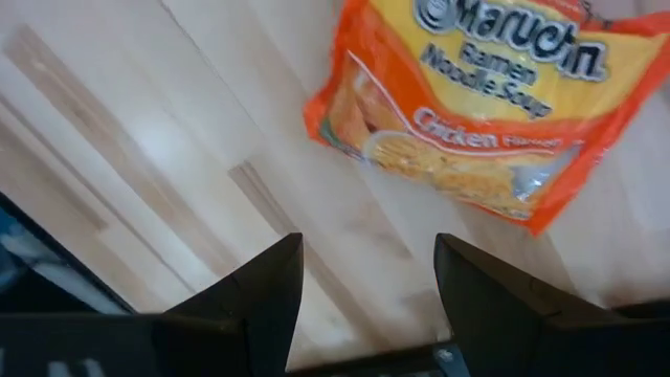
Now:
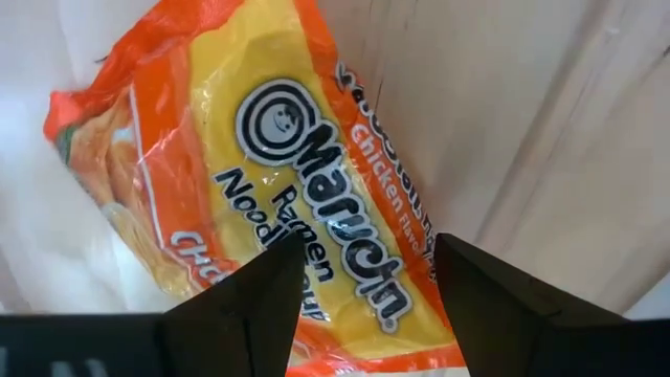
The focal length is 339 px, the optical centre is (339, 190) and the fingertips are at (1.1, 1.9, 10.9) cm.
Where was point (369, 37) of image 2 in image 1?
out of view
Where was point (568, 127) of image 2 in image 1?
out of view
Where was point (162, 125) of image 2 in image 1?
[371, 44]
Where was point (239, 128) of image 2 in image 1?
[417, 16]
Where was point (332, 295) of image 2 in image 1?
[543, 86]
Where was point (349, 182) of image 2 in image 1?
[500, 7]
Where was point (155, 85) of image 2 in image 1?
[355, 28]
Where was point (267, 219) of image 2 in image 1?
[464, 71]
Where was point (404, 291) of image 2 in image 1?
[591, 43]
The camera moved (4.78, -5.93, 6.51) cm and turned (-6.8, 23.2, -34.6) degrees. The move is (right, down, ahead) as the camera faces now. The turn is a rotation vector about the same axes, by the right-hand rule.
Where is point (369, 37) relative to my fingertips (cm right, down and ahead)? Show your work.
Same point in image 1: out of view, so can't triangulate
Depth ≈ 9.2 cm
Right of the camera = (x - centre x) · depth / focal length = (369 - 339) · 9.2 / 339 = 0.8 cm
Down from the camera = (y - centre y) · depth / focal length = (37 - 190) · 9.2 / 339 = -4.2 cm
From the fingertips = (right, down, depth) - fingertips = (0.8, -4.2, 9.2) - (1.1, 1.9, 10.9) = (-0.3, -6.1, -1.7) cm
Would closing now pinch that exact spot? no
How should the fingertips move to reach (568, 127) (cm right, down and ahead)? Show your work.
Same point in image 1: out of view, so can't triangulate
Depth ≈ 9.4 cm
Right of the camera = (x - centre x) · depth / focal length = (568 - 339) · 9.4 / 339 = 6.3 cm
Down from the camera = (y - centre y) · depth / focal length = (127 - 190) · 9.4 / 339 = -1.7 cm
From the fingertips = (right, down, depth) - fingertips = (6.3, -1.7, 9.4) - (1.1, 1.9, 10.9) = (5.2, -3.6, -1.5) cm
Would closing now pinch that exact spot? no
